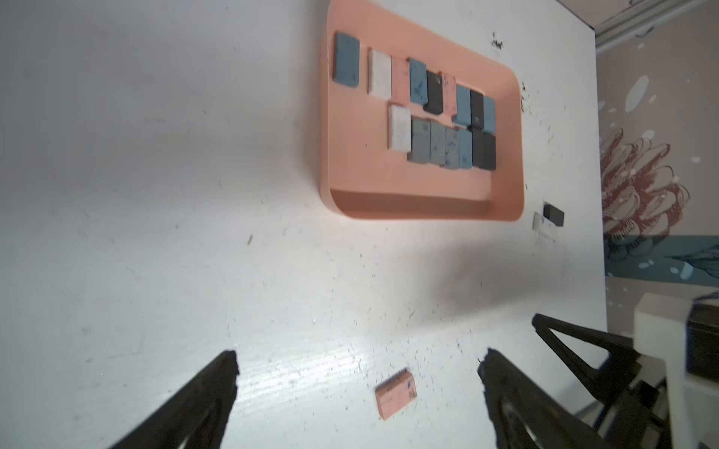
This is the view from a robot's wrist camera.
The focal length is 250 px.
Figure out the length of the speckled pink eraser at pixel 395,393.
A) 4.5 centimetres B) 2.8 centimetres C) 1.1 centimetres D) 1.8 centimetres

A) 4.5 centimetres

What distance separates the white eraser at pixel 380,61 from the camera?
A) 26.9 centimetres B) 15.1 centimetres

A) 26.9 centimetres

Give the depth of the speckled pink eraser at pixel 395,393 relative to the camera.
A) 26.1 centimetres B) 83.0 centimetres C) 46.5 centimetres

A) 26.1 centimetres

